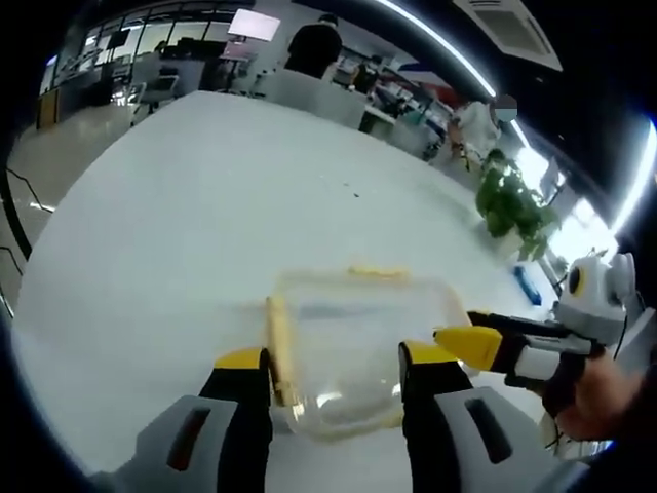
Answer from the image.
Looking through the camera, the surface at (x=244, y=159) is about 33.5 cm away.
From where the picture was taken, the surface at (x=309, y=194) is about 33.8 cm away.
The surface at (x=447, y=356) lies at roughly 8.2 cm from the camera.
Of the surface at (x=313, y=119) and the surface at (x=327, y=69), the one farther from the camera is the surface at (x=327, y=69).
